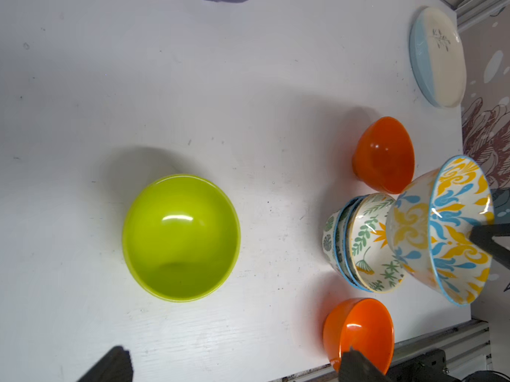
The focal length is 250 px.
Q: The top floral bowl at pixel (444, 203) — left of the gripper or not? Return JSON.
A: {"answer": false}
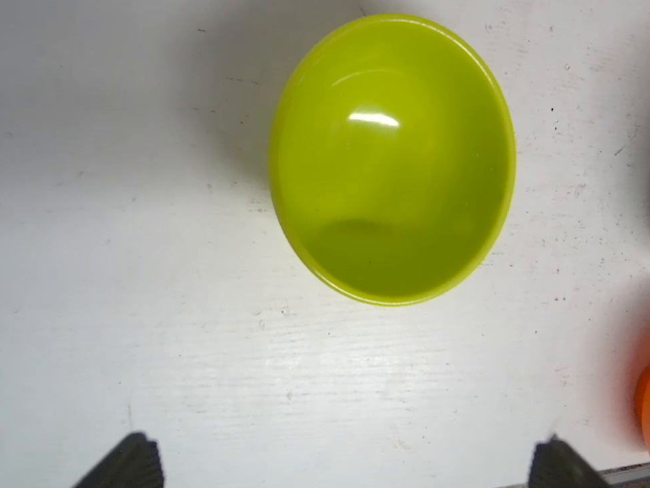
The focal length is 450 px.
Q: The smooth lime bowl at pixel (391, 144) — left of the gripper or not? Return JSON.
A: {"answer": false}
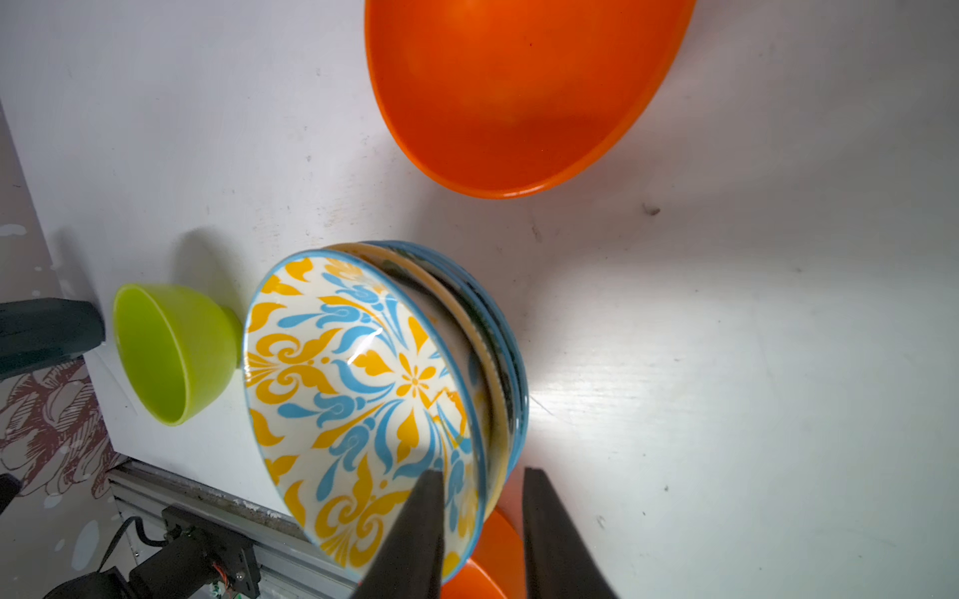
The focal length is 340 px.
Q: The lime green bowl at pixel (178, 333) — left of the gripper or not? Return JSON.
A: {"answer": true}
